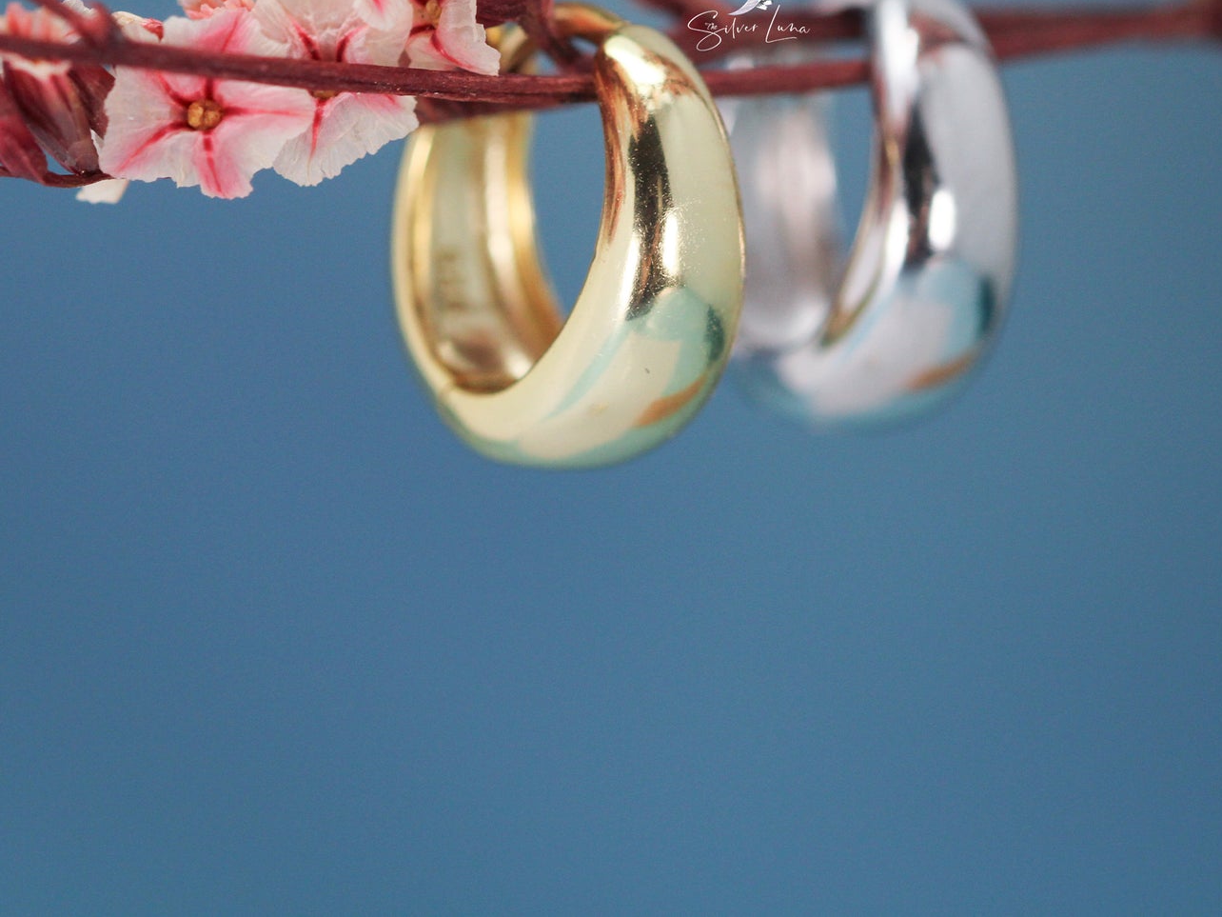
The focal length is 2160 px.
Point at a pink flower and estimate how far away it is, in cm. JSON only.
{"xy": [203, 112], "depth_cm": 5.9}
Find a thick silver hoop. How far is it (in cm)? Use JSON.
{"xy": [905, 215], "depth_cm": 7.1}
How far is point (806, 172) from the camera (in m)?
0.083
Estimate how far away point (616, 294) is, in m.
0.062
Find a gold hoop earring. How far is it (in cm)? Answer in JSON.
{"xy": [623, 294], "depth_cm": 6.2}
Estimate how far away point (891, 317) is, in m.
0.071
